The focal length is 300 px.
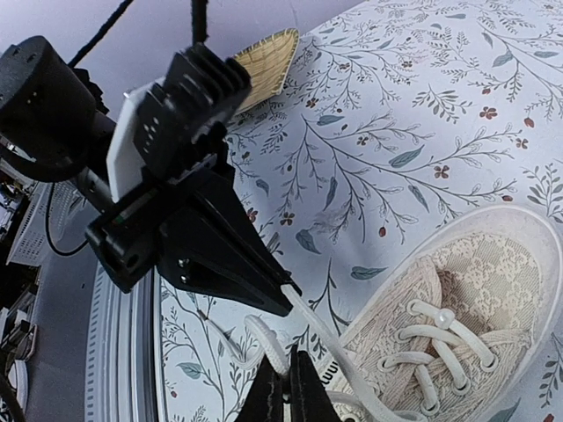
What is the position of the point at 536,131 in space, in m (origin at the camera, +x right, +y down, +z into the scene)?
(0.207, -0.064, 0.178)

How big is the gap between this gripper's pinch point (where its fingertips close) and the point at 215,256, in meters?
0.068

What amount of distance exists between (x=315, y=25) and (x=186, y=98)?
23.37 inches

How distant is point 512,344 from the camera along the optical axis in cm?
9.5

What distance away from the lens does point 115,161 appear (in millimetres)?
118

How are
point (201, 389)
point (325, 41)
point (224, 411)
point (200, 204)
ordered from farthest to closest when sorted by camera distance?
point (325, 41)
point (201, 389)
point (224, 411)
point (200, 204)

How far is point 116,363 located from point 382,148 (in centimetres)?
37.5

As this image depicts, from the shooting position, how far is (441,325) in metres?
0.114

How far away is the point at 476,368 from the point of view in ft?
0.323

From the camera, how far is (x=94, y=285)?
405 millimetres

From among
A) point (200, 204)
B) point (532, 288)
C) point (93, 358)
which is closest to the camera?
point (532, 288)

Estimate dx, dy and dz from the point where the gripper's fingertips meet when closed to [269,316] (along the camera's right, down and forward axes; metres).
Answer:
(-0.012, 0.032, 0.133)

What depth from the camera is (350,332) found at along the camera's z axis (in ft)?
0.461

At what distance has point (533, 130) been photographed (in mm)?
181

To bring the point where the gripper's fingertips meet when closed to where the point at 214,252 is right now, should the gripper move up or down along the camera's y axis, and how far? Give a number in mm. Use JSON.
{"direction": "up", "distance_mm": 31}

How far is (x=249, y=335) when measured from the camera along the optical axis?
0.226 m

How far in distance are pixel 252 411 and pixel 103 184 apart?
0.507 ft

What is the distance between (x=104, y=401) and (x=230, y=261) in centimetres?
30.1

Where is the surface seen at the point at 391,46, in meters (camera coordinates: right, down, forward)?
(0.143, -0.215, 0.337)

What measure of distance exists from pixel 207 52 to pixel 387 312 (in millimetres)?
138

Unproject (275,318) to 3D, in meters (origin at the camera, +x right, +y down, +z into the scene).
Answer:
(-0.006, 0.085, 0.223)

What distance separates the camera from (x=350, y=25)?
0.426 meters

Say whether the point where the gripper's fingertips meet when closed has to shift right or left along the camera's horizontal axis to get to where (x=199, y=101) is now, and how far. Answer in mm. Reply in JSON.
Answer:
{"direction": "left", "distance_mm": 27}

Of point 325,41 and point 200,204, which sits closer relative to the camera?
point 200,204

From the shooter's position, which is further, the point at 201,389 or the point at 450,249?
the point at 201,389

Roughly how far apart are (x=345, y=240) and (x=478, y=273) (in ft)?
0.371
